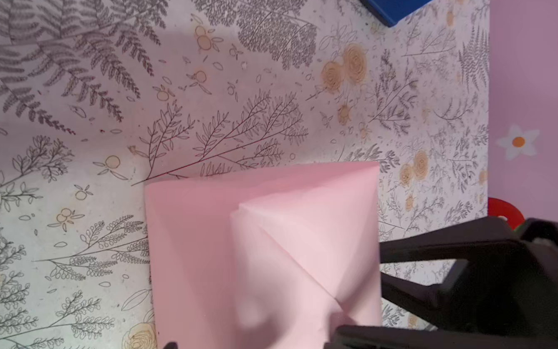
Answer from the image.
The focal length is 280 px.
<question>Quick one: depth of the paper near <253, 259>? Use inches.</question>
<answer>Roughly 3.6 inches</answer>
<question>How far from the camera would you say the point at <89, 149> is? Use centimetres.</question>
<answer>Roughly 17.0 centimetres</answer>
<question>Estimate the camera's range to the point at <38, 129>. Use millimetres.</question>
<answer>Roughly 154 millimetres</answer>
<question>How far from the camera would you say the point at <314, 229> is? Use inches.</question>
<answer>Roughly 4.3 inches</answer>
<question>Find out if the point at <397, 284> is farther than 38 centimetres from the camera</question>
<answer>No</answer>
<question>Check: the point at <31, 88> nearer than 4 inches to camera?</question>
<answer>No</answer>
